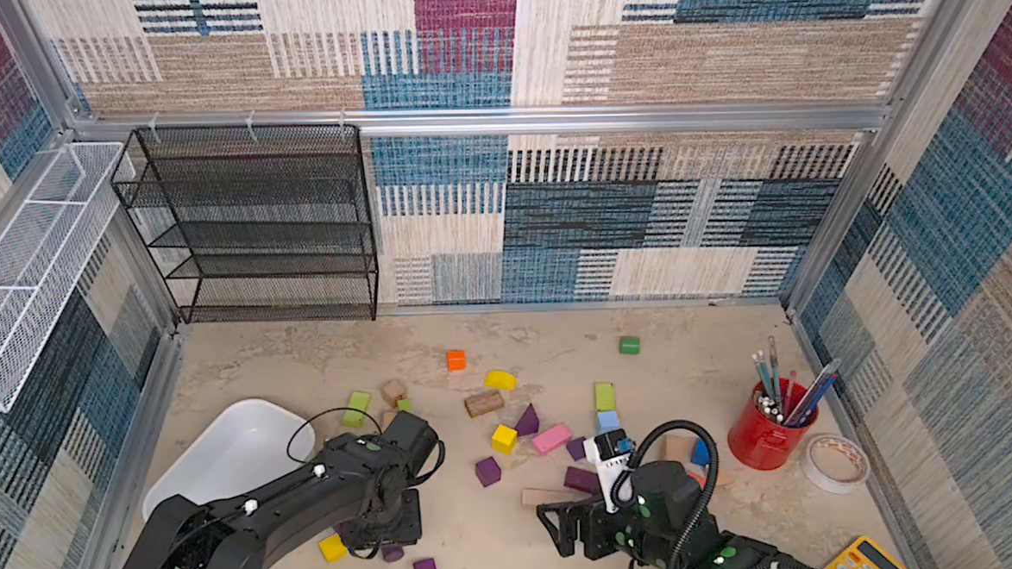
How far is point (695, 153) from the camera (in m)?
1.037
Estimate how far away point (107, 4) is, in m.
0.833
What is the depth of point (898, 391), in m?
0.996
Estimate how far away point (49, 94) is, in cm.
89.9
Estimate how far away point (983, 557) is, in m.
0.835
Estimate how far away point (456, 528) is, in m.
0.961
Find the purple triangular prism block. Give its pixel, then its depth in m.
(530, 422), 1.044 m
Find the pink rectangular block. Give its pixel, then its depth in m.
(553, 438), 1.038 m
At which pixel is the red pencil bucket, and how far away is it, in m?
(767, 435), 0.942 m
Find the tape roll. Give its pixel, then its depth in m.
(833, 463), 1.017 m
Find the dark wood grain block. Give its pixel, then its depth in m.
(482, 402), 1.086 m
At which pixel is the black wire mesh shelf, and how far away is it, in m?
(236, 217), 1.108 m
